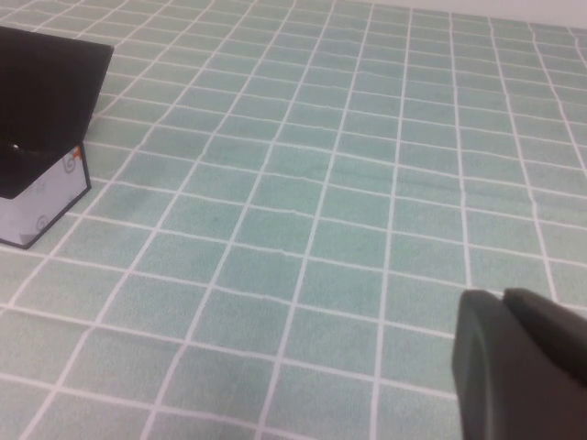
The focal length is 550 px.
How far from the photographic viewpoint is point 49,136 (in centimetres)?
35.1

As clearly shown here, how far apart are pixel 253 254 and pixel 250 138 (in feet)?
0.47

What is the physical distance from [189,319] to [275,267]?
0.210ft

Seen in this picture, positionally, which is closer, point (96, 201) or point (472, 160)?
point (96, 201)

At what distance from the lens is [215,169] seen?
41.6 cm

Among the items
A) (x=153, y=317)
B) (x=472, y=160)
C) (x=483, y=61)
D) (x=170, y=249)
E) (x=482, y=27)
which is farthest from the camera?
(x=482, y=27)

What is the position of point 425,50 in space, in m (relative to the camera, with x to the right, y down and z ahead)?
(0.152, -0.207, 0.638)

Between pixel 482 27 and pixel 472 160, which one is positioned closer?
pixel 472 160

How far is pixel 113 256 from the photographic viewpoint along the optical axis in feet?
1.09

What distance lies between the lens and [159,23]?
647 millimetres

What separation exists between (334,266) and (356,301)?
1.20 inches

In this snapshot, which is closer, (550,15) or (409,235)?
(409,235)

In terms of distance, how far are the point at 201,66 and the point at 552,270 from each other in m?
0.38

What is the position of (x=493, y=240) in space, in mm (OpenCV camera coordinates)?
(135, 6, 373)

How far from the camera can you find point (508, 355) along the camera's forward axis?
0.254 ft

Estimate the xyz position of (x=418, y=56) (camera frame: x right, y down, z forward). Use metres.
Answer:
(0.142, -0.196, 0.625)

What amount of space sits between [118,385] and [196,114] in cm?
27.9

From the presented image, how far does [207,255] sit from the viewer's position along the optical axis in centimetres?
34.0

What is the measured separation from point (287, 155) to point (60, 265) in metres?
0.19

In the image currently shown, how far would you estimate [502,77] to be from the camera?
59.6cm

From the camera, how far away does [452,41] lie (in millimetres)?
669

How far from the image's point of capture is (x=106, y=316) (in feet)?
0.97

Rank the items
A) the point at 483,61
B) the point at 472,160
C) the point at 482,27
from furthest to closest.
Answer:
the point at 482,27 → the point at 483,61 → the point at 472,160
